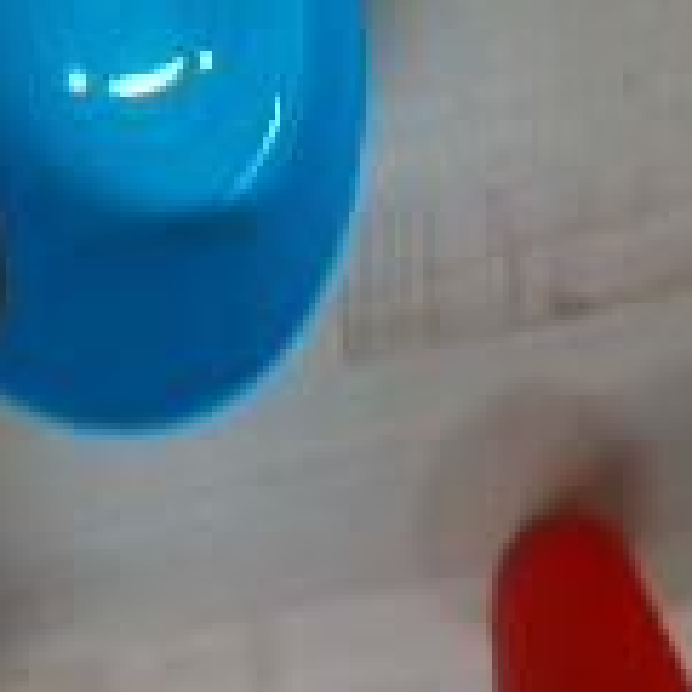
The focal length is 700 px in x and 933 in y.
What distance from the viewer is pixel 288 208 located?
0.589 feet

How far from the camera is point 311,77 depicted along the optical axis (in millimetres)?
177

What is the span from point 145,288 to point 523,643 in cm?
12.8

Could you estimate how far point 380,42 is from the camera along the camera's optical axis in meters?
0.186

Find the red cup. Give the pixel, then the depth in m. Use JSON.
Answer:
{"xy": [591, 620], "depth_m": 0.195}

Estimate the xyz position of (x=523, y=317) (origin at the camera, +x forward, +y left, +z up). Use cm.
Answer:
(21.3, -5.3, 0.6)

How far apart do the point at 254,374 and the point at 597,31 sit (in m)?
0.112

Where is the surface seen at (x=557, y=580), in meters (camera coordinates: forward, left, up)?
(0.210, -0.062, -0.052)

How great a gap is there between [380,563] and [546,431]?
2.48 inches

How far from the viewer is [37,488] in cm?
22.1

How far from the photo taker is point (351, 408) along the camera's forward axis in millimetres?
217

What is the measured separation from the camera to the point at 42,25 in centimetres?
18.0

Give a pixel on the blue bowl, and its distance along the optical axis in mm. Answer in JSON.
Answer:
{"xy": [162, 191], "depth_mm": 192}

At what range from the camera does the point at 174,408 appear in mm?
170

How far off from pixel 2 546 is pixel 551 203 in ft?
0.614

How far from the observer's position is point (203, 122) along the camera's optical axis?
0.618ft
